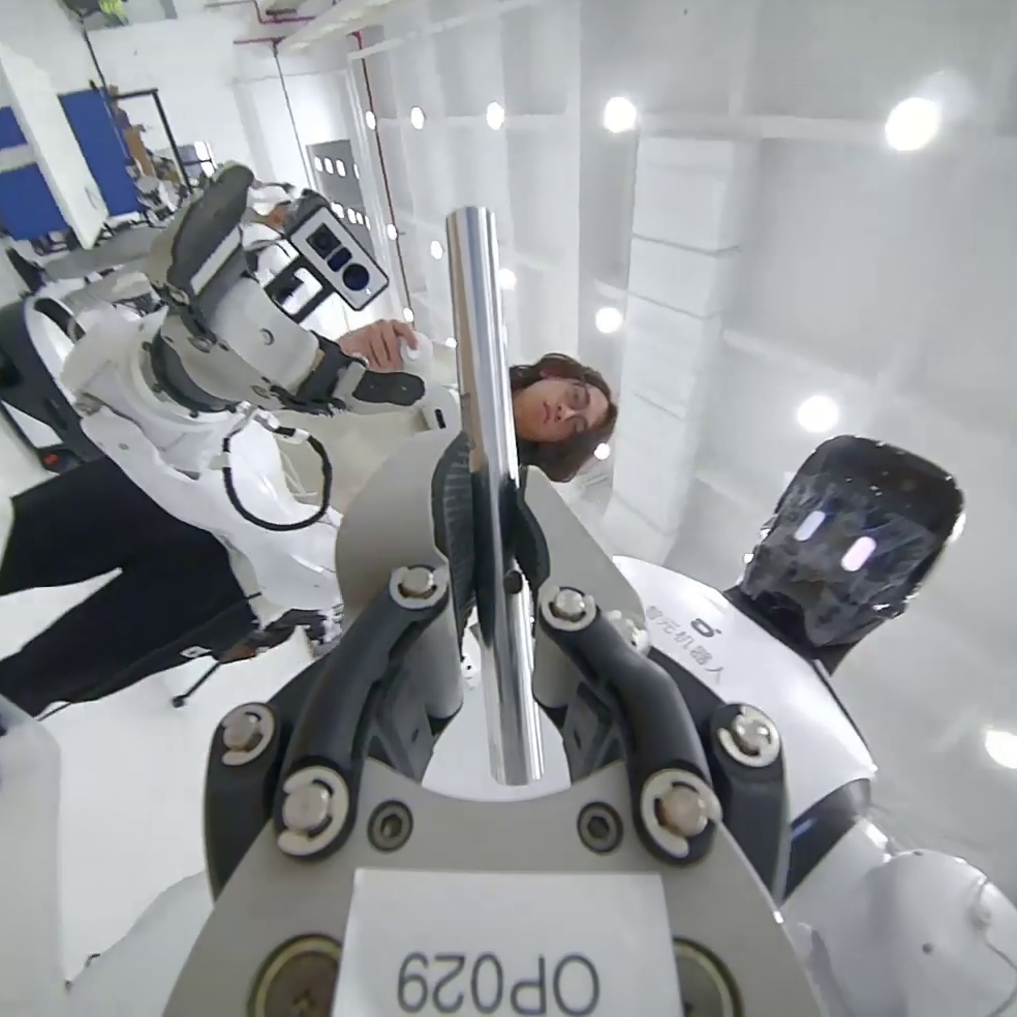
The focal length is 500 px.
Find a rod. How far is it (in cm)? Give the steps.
Position in the image: (483, 424)
Edge pixels: (470, 206), (520, 783)
Apparent size = √((520 - 470)² + (783 - 206)²) = 579 px
Real size ≈ 14.8 cm
Distance = focal length · real size / apparent size = 500 · 14.8 / 579 = 12.8 cm
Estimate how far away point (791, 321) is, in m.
3.452
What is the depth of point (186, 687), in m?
2.302
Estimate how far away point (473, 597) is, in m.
0.125
